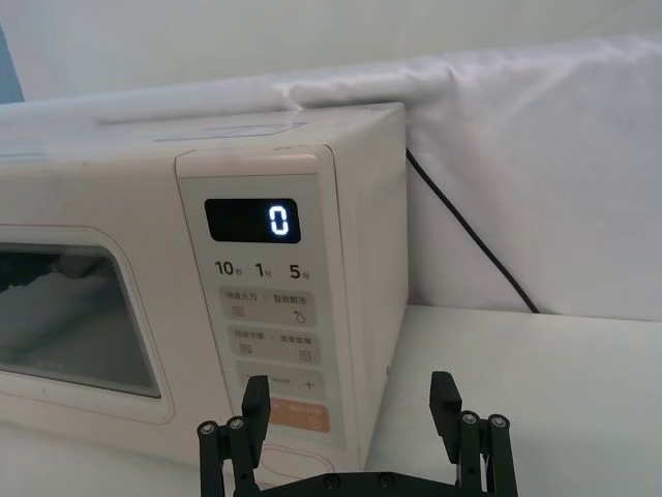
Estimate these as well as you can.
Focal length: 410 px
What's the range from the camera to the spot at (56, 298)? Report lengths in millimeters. 299 mm from the camera.
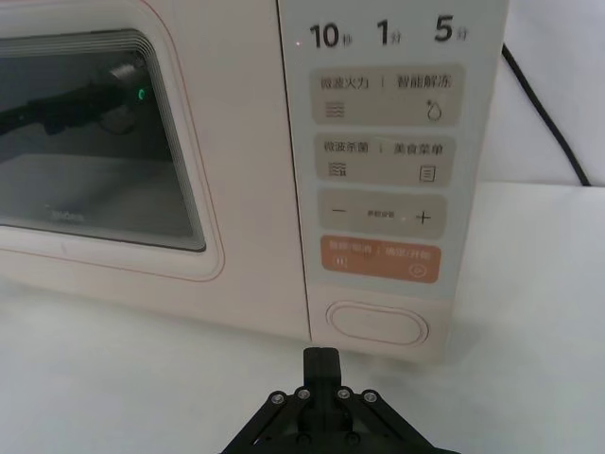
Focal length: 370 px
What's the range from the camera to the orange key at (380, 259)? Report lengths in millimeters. 188 mm from the camera.
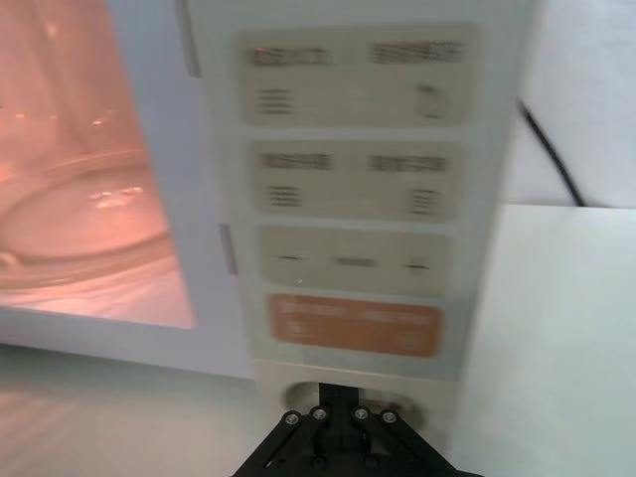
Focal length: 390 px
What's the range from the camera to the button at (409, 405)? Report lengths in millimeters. 156 mm from the camera.
